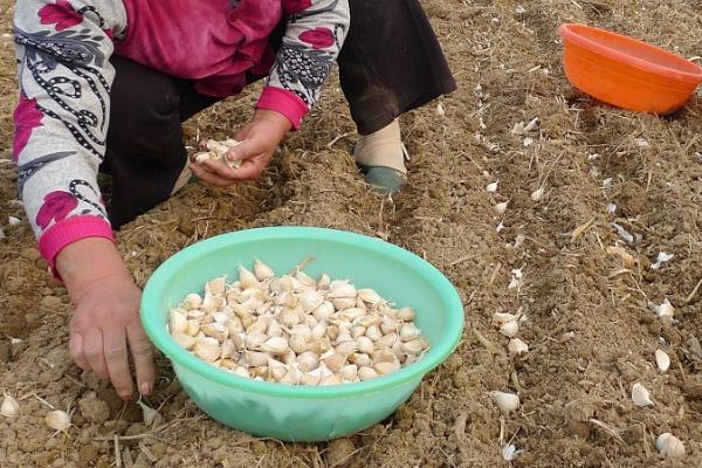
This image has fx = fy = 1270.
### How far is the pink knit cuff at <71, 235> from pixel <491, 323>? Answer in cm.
About 60.6 cm, straight-line.

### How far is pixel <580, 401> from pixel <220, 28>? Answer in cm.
About 71.8 cm, straight-line.

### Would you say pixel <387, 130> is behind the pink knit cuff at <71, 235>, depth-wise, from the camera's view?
Yes.

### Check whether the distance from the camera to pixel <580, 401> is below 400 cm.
Yes.

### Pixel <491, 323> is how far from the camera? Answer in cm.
It's roughly 174.4 cm from the lens.

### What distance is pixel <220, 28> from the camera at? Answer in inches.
Somewhere near 70.6 in.

